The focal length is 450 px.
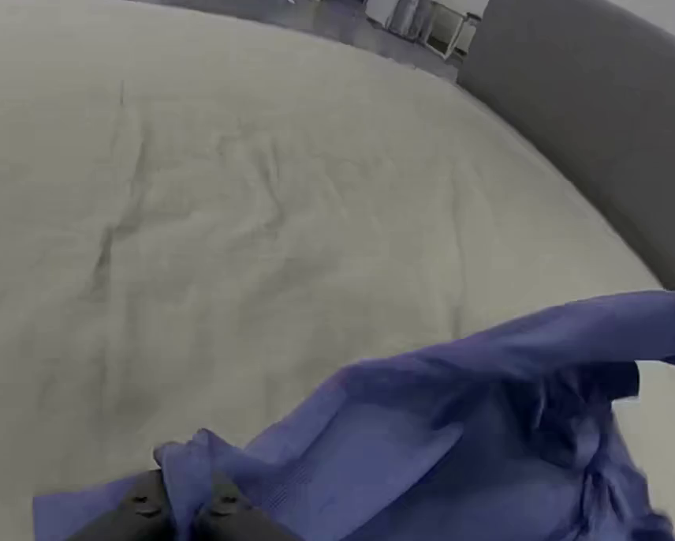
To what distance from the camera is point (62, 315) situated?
265 mm

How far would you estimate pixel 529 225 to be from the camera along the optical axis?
29.81 inches

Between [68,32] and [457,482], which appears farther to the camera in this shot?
[68,32]

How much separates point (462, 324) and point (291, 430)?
0.295 m

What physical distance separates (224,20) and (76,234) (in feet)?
3.444

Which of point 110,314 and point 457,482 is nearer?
point 457,482

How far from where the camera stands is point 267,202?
46.8cm

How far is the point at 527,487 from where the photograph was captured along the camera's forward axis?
24.4cm

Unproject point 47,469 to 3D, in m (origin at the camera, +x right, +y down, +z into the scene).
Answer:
(-0.151, 0.112, 0.191)

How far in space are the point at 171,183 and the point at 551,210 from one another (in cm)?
76.6

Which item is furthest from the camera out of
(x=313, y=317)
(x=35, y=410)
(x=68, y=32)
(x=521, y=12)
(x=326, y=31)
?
(x=326, y=31)

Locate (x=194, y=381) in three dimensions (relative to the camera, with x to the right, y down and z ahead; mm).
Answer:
(-92, 73, 278)

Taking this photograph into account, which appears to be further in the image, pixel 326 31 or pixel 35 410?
pixel 326 31

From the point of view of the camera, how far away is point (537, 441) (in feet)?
1.089

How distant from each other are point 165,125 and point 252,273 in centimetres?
27.1

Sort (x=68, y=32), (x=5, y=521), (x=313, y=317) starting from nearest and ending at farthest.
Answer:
1. (x=5, y=521)
2. (x=313, y=317)
3. (x=68, y=32)

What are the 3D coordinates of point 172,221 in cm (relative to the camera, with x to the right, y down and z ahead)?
(-14.8, -4.6, 38.6)

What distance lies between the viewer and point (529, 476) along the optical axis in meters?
0.251

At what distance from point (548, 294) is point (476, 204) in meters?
0.186

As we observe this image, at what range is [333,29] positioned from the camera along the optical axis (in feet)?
17.003

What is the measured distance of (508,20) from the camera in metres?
1.328

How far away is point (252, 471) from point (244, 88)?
68.3 cm

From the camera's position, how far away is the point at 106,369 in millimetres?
253
